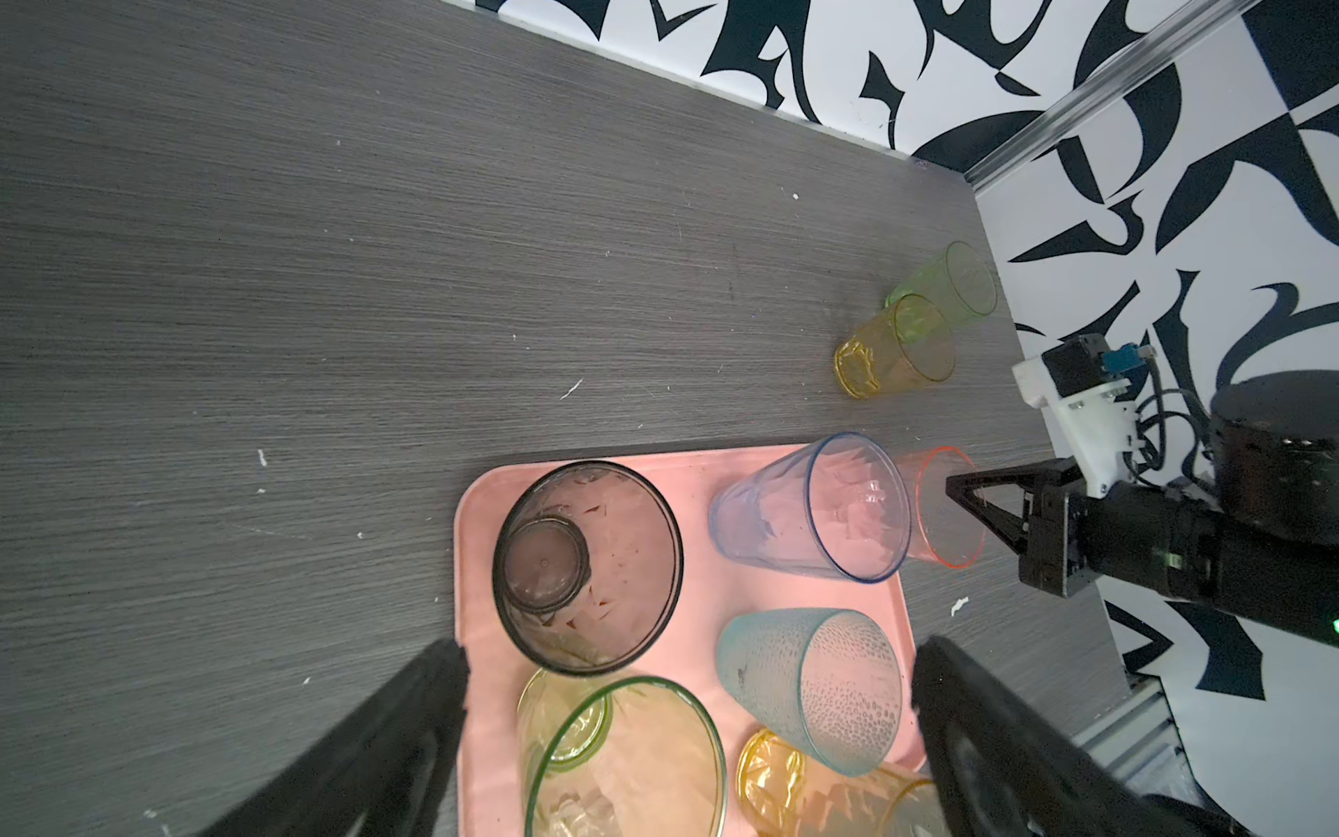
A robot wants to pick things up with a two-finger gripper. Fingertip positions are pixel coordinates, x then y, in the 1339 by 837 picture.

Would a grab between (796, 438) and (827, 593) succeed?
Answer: Yes

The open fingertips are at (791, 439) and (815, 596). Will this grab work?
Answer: Yes

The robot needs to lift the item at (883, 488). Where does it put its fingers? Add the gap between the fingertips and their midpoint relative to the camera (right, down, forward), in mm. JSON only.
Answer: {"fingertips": [[801, 441], [829, 589]], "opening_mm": 90, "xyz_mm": [85, 69, 308]}

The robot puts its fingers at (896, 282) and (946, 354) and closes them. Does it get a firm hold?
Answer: No

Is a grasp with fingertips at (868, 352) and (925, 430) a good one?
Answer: No

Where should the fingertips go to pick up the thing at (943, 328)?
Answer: [[879, 307], [919, 393]]

